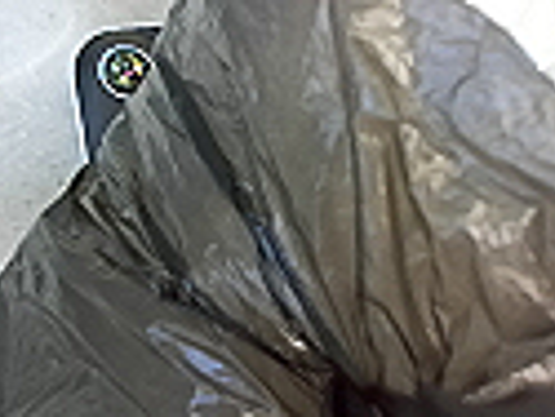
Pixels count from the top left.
[INFO] 3D dist the surface at (28,139) to the surface at (157,219) (m): 0.694
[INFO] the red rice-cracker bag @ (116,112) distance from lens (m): Not in the image
[INFO] the surface at (330,24)–the surface at (246,113) distance (m): 0.040
